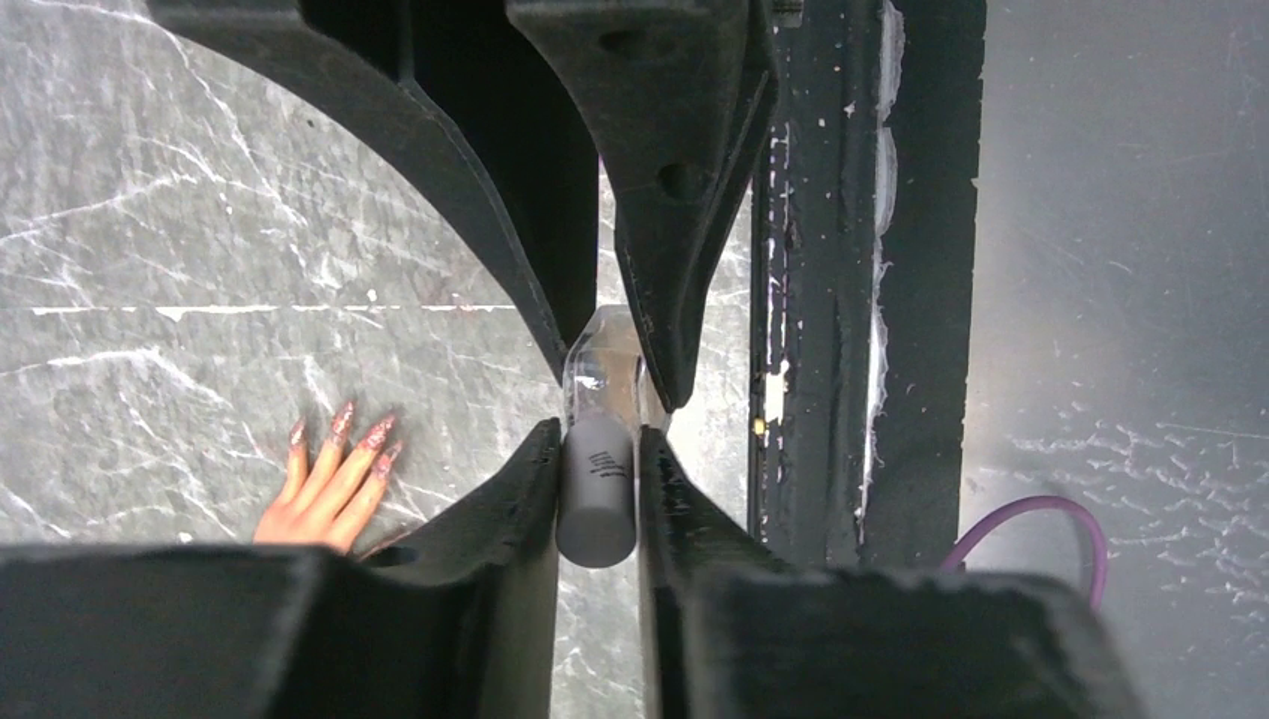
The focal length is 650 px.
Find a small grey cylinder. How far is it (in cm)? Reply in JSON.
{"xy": [588, 441], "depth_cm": 12.9}
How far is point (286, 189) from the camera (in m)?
0.44
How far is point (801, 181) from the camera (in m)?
0.38
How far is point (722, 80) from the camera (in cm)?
7.3
